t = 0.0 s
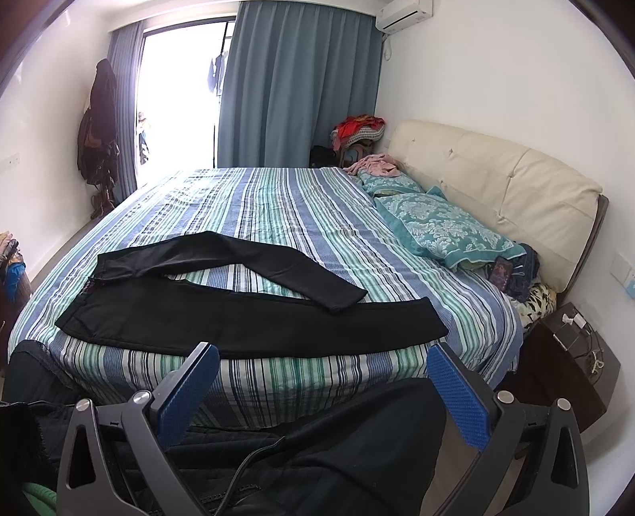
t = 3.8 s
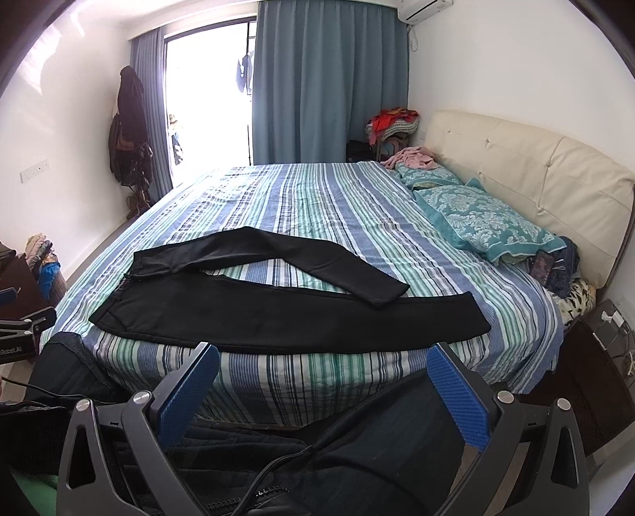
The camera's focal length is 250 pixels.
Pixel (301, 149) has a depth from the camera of 8.4 ft.
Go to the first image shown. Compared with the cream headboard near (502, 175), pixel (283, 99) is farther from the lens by 4.5 ft.
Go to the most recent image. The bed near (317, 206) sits 3.6 ft from the camera.
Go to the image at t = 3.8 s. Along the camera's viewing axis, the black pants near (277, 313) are 1.6 ft out.
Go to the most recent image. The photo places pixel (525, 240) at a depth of 2.0 ft.
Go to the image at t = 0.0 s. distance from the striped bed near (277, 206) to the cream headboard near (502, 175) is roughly 3.5 ft
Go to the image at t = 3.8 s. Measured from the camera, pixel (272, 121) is 7.9 ft away.
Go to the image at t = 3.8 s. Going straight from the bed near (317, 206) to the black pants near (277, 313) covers 2.3 ft.
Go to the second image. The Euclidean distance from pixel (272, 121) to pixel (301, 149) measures 1.5 ft.
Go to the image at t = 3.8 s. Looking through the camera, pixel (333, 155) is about 8.2 ft away.
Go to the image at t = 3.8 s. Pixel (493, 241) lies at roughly 2.1 ft from the camera.
